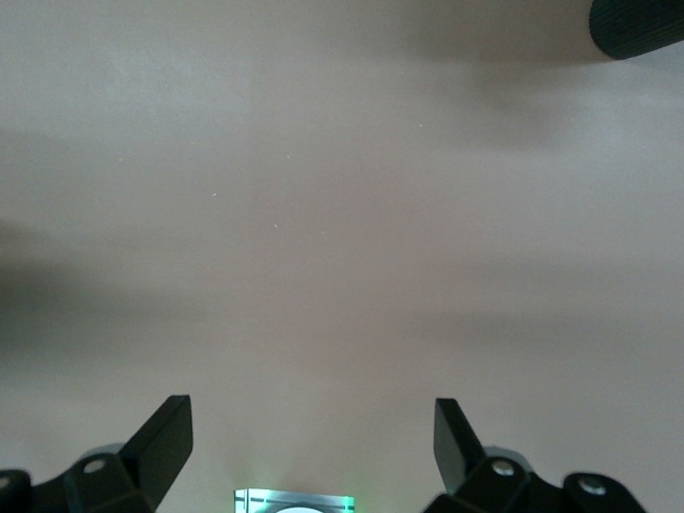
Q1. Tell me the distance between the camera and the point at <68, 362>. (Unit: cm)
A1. 62

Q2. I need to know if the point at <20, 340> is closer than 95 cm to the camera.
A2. Yep.

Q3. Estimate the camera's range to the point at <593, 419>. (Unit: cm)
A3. 62

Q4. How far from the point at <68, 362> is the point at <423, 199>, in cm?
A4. 58

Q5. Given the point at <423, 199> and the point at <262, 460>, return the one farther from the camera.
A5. point at <262, 460>

